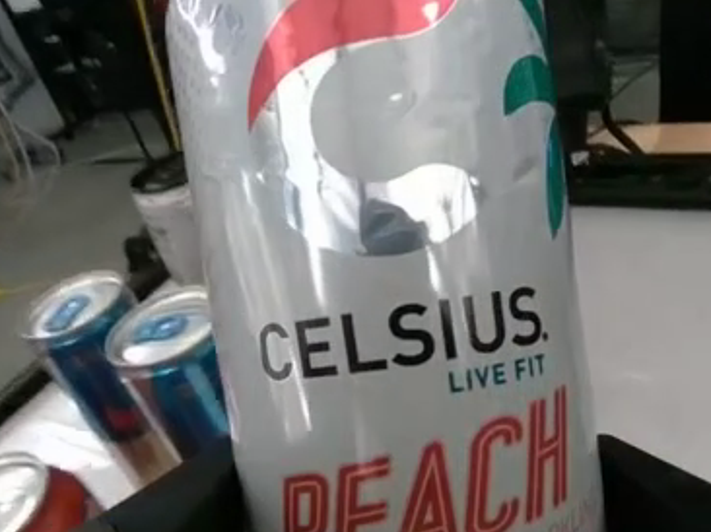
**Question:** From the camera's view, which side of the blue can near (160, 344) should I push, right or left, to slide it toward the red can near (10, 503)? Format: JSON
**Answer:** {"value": "right"}

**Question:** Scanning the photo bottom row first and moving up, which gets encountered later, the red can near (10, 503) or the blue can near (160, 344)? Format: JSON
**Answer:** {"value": "the blue can"}

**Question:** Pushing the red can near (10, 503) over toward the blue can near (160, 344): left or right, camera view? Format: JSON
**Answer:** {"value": "right"}

